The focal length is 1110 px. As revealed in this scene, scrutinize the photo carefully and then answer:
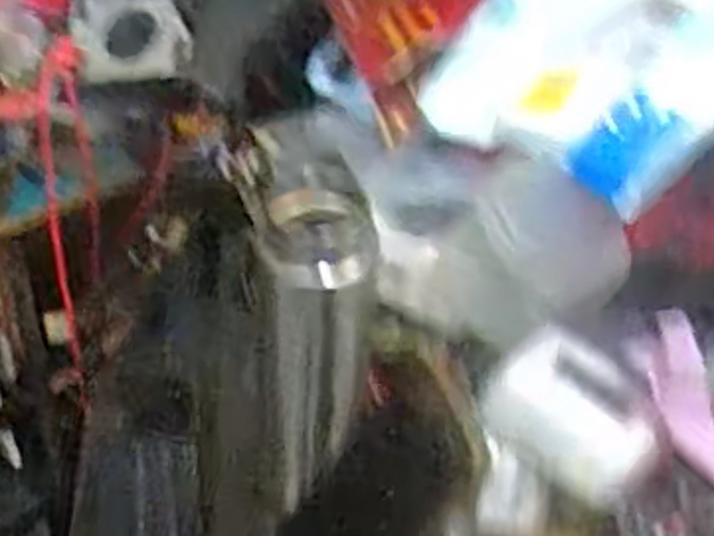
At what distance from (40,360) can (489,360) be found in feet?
1.781

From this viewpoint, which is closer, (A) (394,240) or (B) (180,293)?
(A) (394,240)

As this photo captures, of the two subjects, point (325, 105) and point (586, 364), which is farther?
point (325, 105)

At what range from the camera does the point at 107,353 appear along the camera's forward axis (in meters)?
1.003

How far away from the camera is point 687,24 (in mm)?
691

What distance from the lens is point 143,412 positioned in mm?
1042

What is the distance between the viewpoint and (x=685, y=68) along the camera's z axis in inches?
27.10

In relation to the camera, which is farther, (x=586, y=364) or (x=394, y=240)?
(x=394, y=240)

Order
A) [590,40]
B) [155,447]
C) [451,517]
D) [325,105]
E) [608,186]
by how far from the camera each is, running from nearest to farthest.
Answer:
[451,517], [608,186], [590,40], [325,105], [155,447]

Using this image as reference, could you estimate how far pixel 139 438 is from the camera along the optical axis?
3.460 feet

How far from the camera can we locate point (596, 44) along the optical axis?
2.340 feet

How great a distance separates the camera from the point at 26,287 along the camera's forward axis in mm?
966

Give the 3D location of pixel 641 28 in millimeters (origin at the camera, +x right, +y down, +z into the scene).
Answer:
(170, -143, 703)

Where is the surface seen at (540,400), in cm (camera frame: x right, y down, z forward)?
(9.8, 7.1, 60.6)

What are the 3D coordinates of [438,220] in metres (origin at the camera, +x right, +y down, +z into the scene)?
(0.048, -0.028, 0.683)

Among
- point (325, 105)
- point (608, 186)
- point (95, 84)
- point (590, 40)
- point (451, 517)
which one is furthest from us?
point (95, 84)

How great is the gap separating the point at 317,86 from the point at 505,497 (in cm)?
39.4

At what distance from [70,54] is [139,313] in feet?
0.781

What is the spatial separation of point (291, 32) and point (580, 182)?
1.109 feet

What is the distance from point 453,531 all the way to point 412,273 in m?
0.182

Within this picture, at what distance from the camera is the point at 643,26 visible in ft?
2.308

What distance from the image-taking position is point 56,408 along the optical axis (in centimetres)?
104.6

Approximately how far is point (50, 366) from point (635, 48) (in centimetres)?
59.5
